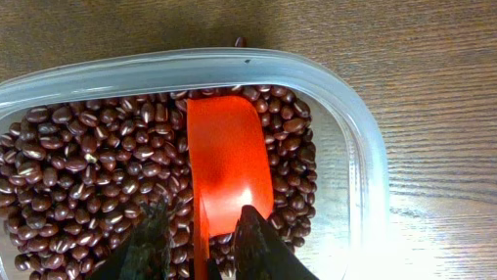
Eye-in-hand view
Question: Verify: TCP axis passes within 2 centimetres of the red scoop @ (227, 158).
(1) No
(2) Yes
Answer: (2)

